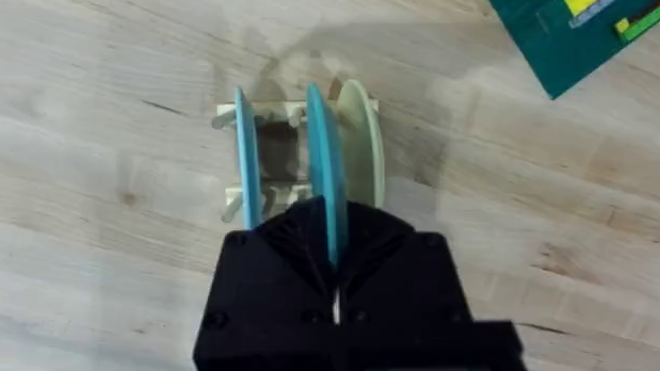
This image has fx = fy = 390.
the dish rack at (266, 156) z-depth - 32.8 centimeters.
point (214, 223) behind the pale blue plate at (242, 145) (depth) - 11.6 centimeters.
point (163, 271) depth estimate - 35.3 centimeters.
